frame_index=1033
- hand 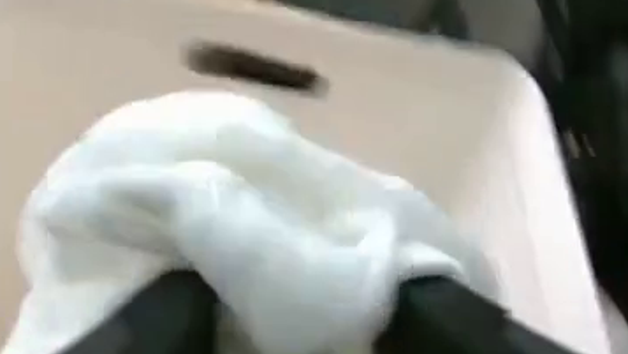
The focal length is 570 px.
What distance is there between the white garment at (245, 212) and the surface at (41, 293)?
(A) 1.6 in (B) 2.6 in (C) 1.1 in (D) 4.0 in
A

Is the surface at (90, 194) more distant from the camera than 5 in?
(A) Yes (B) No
B

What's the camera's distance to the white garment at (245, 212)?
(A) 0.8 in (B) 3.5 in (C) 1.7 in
B

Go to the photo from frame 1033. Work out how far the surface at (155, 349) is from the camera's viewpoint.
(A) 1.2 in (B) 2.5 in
B

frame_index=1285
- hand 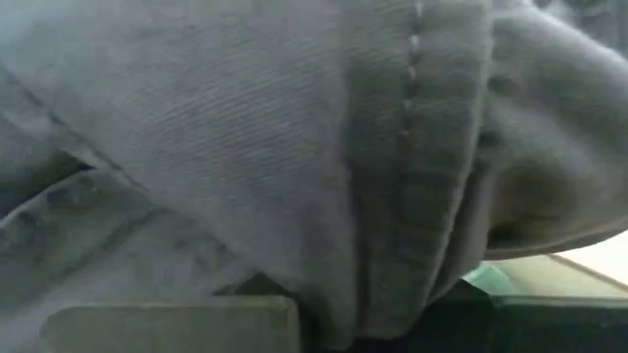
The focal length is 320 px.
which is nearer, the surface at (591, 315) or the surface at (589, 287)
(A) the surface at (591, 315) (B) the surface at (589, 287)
A

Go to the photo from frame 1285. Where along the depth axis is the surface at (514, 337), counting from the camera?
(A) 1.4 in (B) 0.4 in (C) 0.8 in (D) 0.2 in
A

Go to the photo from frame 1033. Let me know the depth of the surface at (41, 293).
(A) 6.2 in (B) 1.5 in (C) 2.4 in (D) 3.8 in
D

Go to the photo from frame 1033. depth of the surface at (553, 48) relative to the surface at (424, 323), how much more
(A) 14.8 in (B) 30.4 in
A

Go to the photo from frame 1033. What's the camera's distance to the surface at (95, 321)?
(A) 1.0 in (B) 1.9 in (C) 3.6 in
C

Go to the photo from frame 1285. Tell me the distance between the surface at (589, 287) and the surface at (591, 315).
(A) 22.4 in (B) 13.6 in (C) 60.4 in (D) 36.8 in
B

